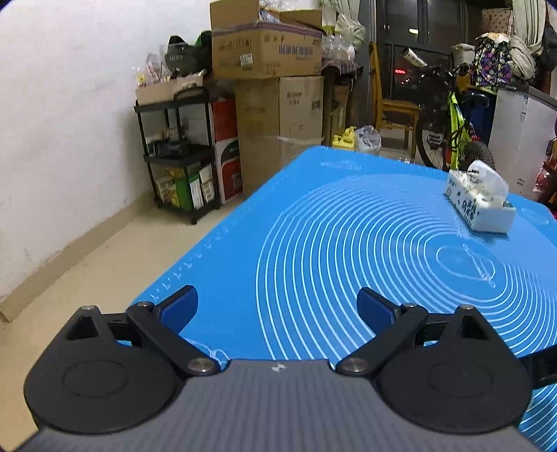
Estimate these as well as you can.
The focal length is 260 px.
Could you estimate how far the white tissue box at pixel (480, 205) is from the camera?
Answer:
Approx. 309 millimeters.
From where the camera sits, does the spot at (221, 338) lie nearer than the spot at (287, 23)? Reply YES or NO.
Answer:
YES.
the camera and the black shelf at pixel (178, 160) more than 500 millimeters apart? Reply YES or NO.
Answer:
YES.
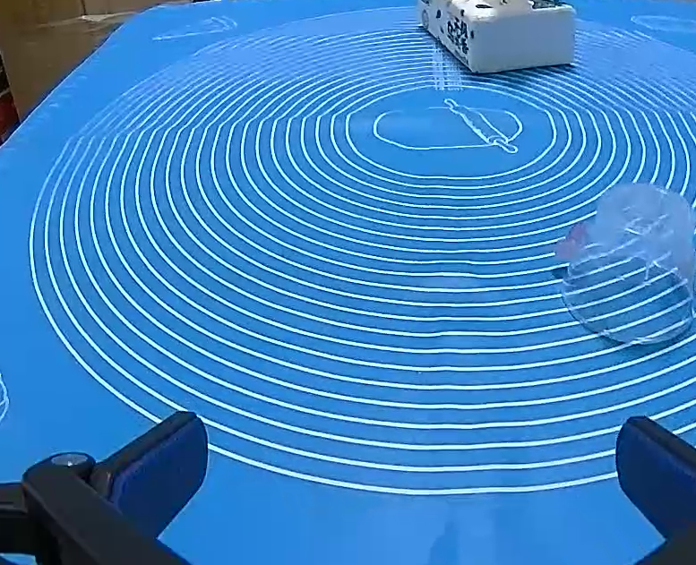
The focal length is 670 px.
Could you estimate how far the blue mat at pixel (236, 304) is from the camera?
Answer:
Approx. 310 millimeters.
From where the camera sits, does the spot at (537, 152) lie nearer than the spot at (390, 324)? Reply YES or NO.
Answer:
NO.
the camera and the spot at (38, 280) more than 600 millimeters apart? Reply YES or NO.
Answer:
NO.
